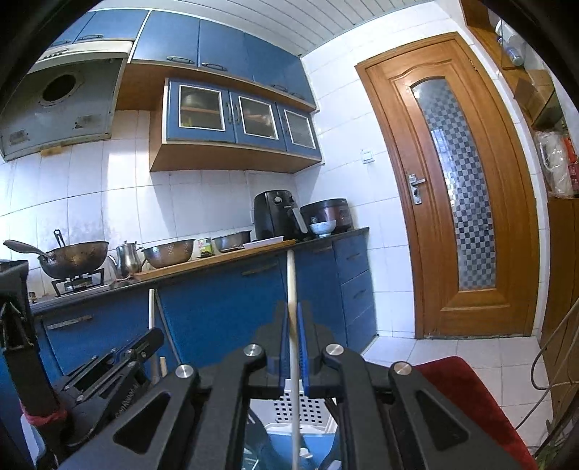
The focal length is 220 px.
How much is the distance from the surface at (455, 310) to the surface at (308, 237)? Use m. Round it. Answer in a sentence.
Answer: It comes to 1.0 m.
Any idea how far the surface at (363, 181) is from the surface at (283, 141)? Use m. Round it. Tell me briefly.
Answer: Approximately 0.6 m.
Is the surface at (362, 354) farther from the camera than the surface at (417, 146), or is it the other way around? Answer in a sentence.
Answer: The surface at (362, 354) sits farther back.
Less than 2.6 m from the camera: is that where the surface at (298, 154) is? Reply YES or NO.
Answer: YES.
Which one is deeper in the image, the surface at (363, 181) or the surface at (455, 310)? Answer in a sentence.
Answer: That's the surface at (363, 181).
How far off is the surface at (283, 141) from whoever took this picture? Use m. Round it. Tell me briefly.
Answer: Looks like 1.3 m.
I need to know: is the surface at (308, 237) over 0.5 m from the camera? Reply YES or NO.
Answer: YES.
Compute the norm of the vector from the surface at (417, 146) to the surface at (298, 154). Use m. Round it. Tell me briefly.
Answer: Roughly 0.8 m.
